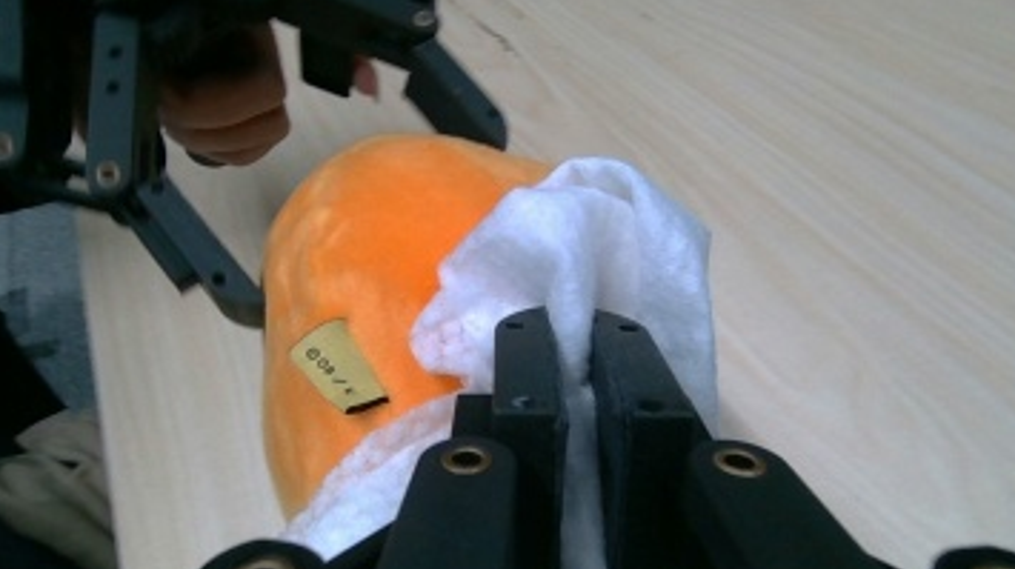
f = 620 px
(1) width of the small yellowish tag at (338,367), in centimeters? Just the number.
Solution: 1.0
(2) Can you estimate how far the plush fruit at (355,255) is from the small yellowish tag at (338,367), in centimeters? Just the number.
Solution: 2.7
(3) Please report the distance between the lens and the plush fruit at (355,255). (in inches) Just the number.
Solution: 5.0
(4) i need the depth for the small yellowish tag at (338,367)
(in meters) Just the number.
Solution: 0.112
